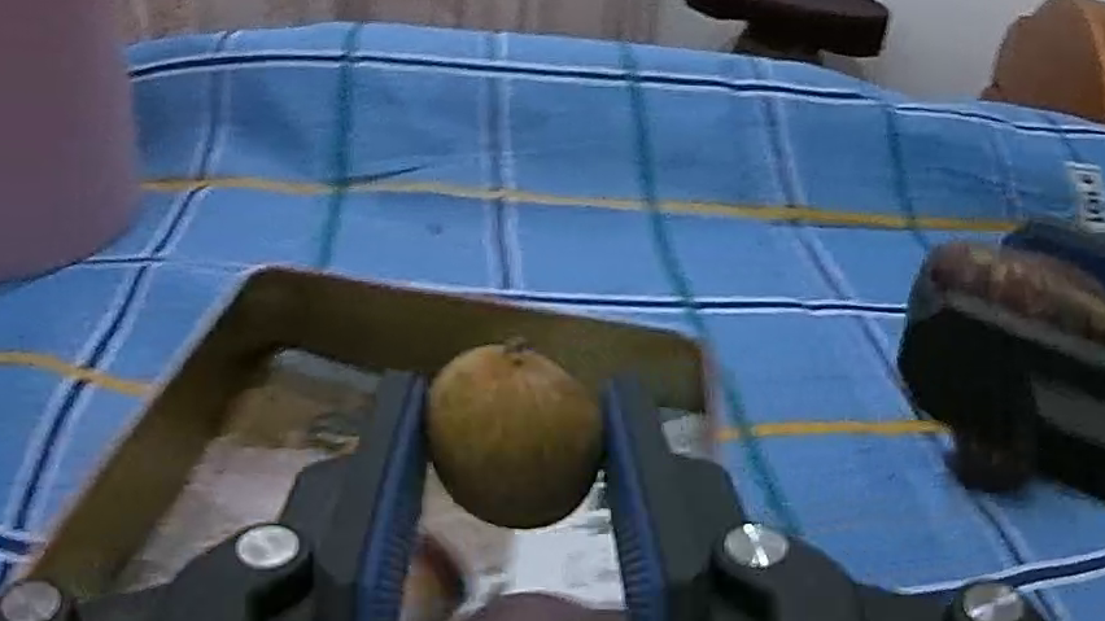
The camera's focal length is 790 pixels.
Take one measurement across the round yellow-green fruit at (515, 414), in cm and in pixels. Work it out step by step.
True size ~ 2.8 cm
Endpoints: (515, 342), (515, 528)
Apparent size = 528 - 342 = 186 px
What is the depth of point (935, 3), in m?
2.232
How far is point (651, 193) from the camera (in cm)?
40.4
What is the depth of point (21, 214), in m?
0.292
